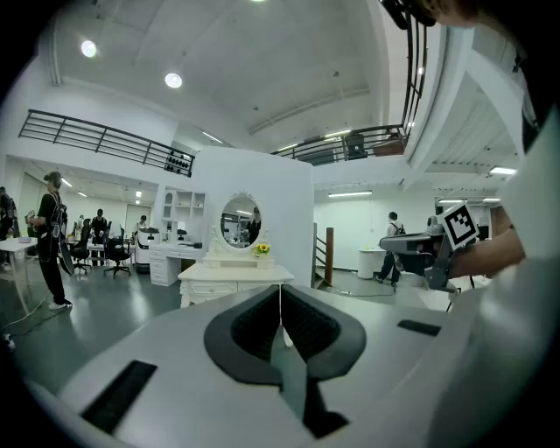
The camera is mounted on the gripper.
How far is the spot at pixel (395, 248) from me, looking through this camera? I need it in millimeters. ~215 mm
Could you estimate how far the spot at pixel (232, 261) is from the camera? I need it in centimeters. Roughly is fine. ~128 cm
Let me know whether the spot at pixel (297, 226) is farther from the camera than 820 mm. yep
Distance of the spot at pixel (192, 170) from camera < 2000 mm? nope
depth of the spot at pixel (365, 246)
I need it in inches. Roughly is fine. ~135 in
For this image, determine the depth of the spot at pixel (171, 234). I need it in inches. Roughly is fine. ~91 in
